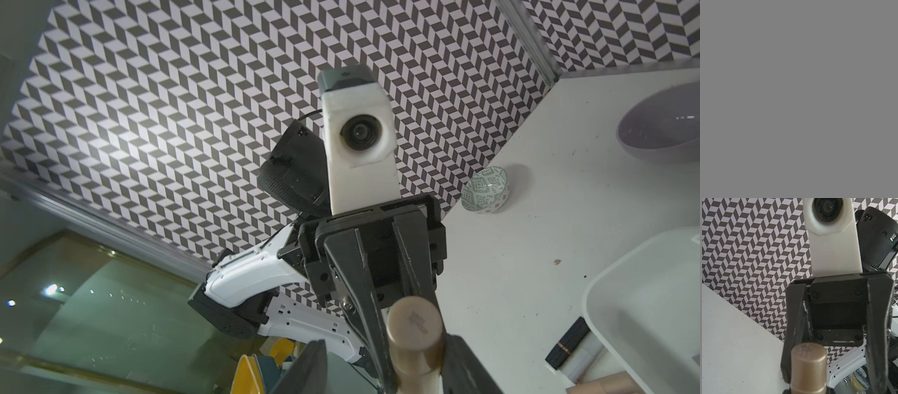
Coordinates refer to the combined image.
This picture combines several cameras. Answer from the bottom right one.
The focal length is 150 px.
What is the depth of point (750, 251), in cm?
63.7
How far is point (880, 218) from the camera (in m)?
0.176
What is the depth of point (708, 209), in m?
0.578
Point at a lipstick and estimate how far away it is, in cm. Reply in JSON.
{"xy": [808, 381], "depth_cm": 7.9}
